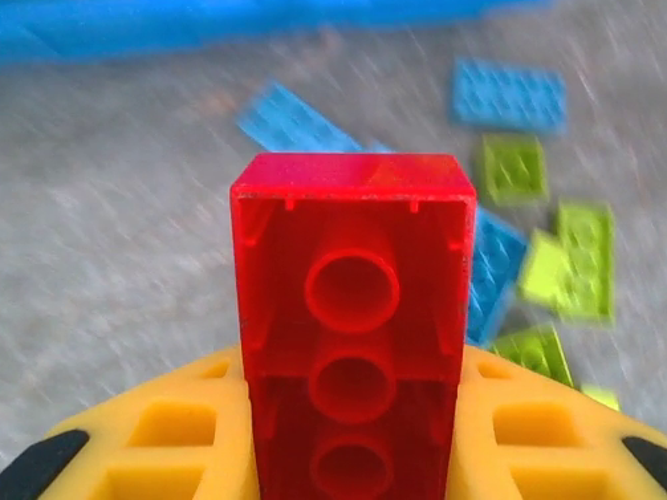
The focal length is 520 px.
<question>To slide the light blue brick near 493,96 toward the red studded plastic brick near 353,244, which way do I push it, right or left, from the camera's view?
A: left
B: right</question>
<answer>A</answer>
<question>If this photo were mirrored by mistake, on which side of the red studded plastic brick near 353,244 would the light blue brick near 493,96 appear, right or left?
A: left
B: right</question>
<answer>A</answer>
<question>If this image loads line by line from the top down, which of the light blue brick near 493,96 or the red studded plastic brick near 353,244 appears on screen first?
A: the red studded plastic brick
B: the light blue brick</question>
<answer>B</answer>
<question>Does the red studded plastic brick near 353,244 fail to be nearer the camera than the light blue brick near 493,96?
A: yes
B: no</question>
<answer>B</answer>
